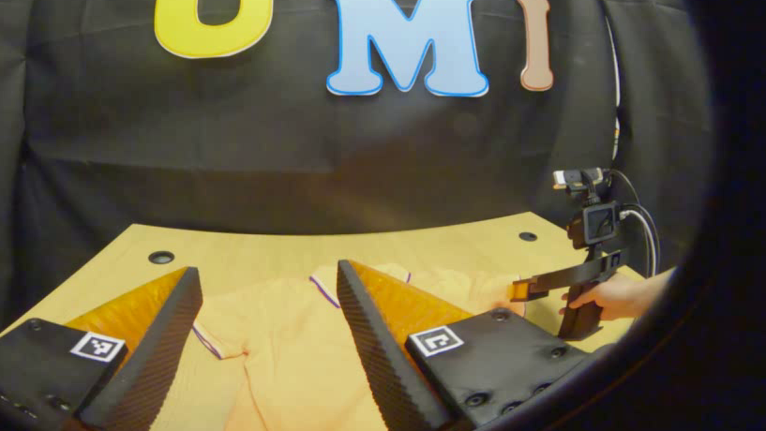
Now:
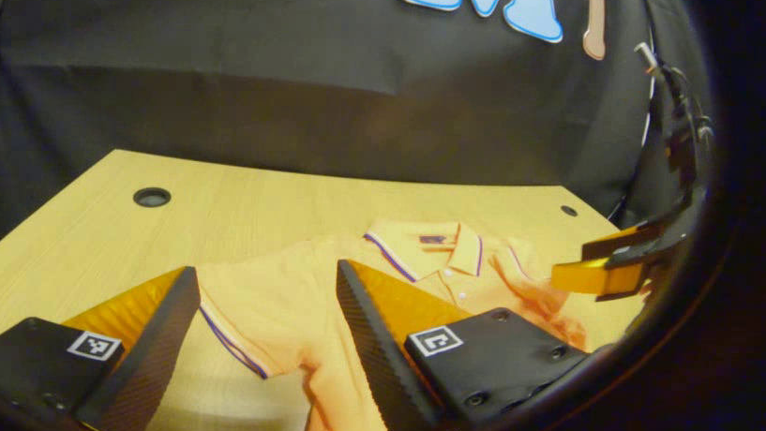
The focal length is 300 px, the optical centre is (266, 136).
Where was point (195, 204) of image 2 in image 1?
[193, 261]
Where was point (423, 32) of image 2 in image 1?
[352, 117]
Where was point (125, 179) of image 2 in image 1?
[141, 245]
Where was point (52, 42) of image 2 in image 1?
[74, 142]
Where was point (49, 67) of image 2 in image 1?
[74, 162]
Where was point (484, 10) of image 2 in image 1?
[404, 86]
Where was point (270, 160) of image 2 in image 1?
[248, 227]
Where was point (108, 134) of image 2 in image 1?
[126, 213]
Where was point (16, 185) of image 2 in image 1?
[52, 250]
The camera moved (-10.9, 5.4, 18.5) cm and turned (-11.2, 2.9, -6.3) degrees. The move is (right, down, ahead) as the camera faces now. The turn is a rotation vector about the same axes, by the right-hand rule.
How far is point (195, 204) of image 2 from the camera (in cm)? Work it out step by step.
Match in image 1: (193, 261)
Lens distortion: too large to triangulate
Depth by eye: about 39.9 cm
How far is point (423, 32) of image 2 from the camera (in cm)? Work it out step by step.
Match in image 1: (352, 117)
Lens distortion: too large to triangulate
Depth by eye: about 45.1 cm
